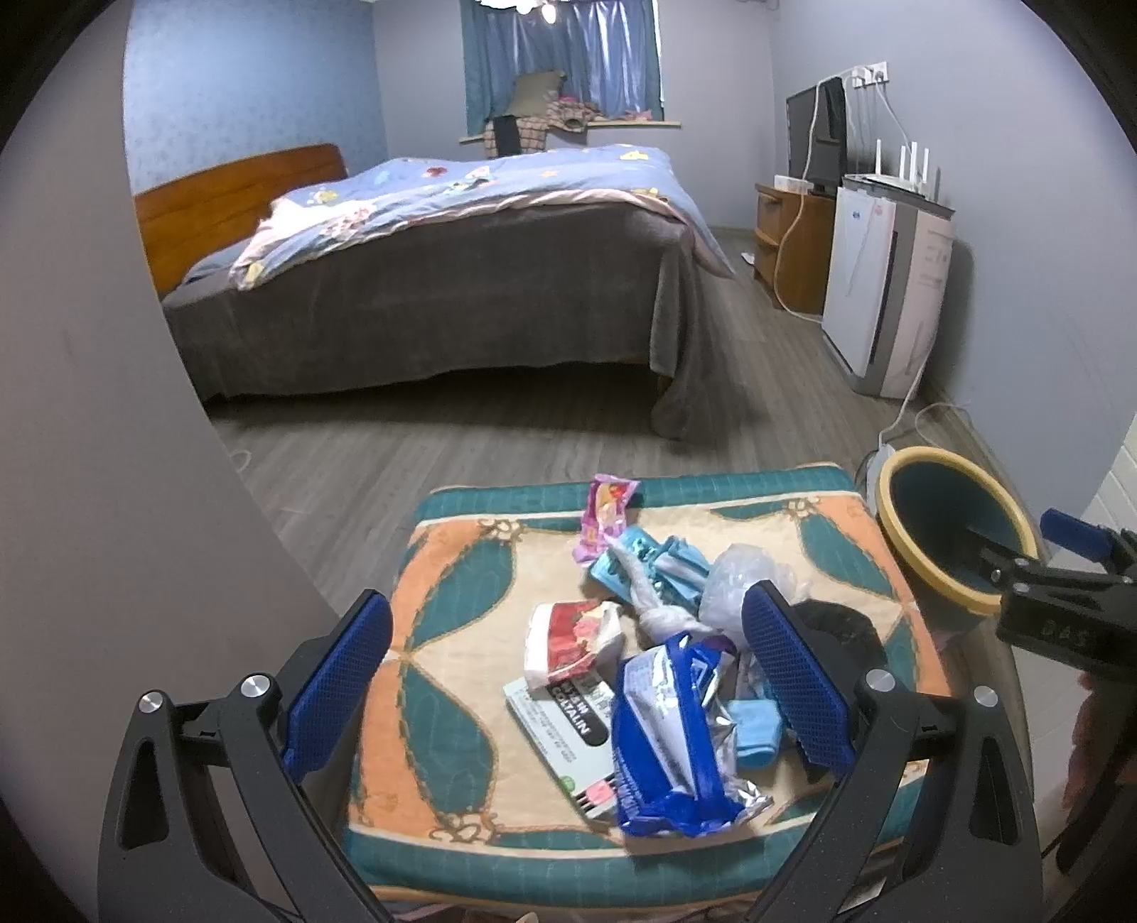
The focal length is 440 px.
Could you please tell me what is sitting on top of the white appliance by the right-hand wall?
A white router with antennas

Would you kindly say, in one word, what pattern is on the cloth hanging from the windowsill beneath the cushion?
Plaid

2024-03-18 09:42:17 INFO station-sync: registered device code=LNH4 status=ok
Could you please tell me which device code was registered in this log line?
The registered device code is LNH4.

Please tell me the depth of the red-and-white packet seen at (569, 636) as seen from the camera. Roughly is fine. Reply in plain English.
Roughly 32cm.

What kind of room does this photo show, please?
A bedroom

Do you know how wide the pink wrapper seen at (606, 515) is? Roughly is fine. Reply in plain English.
Best guess: 4cm.

